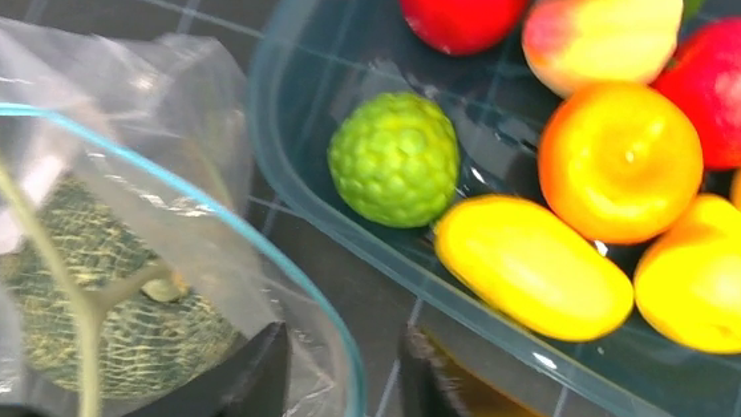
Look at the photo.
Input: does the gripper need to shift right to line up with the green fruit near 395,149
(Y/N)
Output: Y
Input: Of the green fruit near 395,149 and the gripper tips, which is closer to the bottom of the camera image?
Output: The gripper tips are closer to the bottom edge than the green fruit near 395,149.
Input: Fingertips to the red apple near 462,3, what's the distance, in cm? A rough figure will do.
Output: 23 cm away.
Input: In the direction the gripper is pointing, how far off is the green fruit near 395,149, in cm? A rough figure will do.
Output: About 14 cm.
